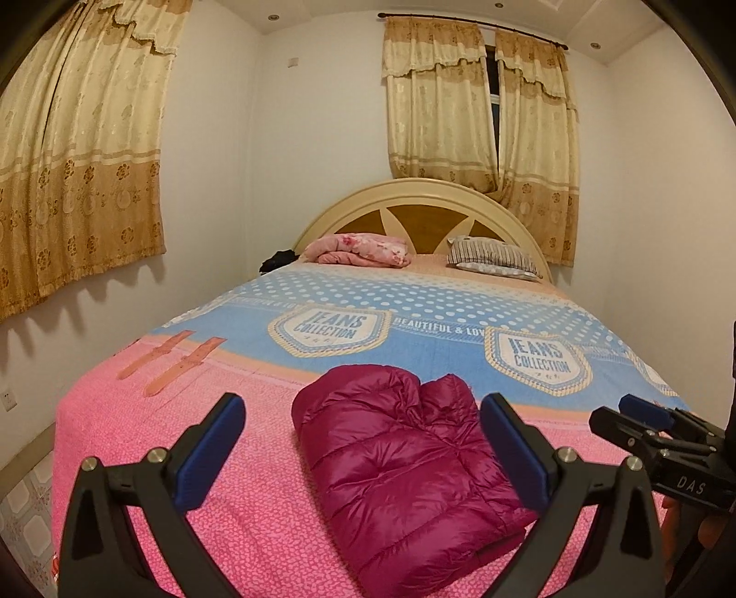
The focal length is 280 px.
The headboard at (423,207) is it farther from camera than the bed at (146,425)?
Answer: Yes.
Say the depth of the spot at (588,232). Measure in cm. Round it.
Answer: Looks like 153 centimeters.
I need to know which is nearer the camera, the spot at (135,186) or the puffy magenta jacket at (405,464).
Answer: Closer: the puffy magenta jacket at (405,464)
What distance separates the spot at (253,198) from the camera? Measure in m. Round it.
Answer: Roughly 2.02 meters.
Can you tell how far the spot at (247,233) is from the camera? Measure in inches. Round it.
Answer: Somewhere near 83 inches.
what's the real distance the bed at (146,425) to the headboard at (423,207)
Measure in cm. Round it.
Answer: About 184 centimeters, straight-line.
